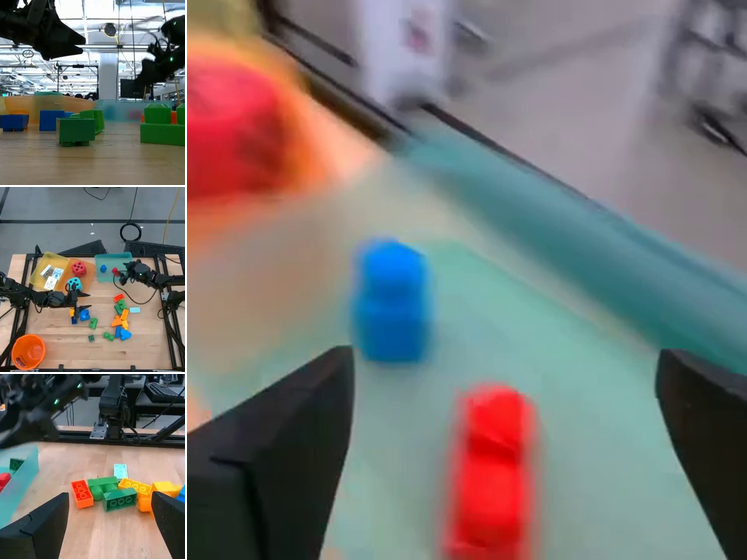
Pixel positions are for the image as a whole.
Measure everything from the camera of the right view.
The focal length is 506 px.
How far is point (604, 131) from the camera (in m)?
2.154
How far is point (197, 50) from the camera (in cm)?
47.9
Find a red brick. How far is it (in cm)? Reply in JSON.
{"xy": [492, 453], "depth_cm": 18.8}
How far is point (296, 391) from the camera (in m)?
0.082
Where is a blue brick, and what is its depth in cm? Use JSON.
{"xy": [391, 304], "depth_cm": 22.7}
